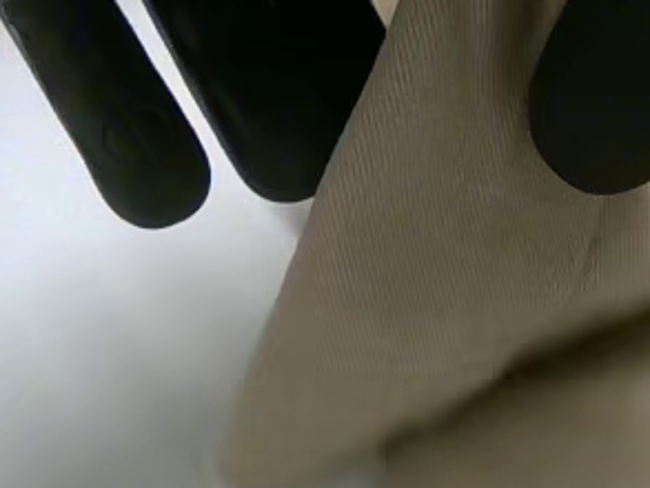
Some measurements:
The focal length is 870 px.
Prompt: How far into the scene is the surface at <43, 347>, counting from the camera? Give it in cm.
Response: 37.7

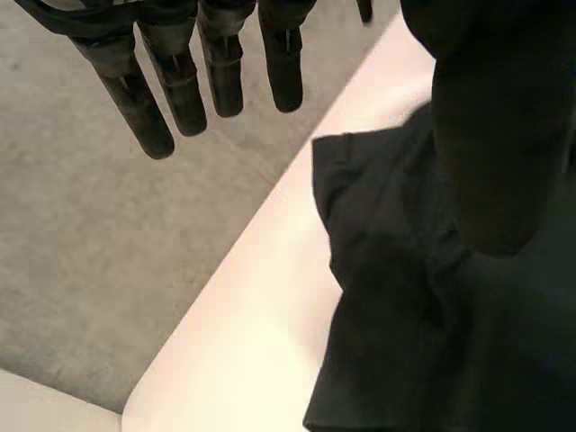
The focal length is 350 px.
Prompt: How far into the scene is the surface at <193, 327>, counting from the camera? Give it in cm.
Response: 65.9

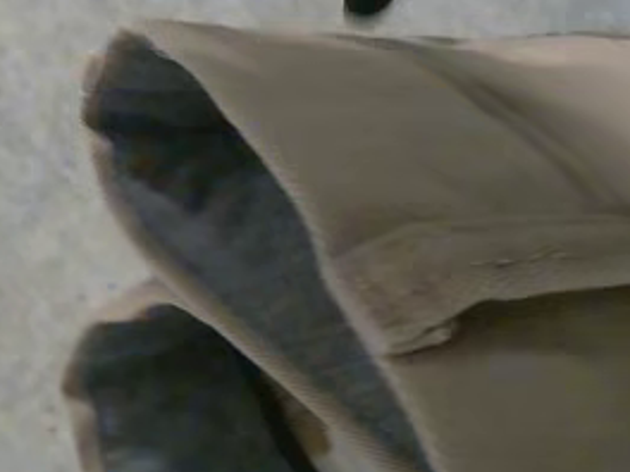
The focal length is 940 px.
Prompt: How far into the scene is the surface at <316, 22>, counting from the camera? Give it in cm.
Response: 71.1

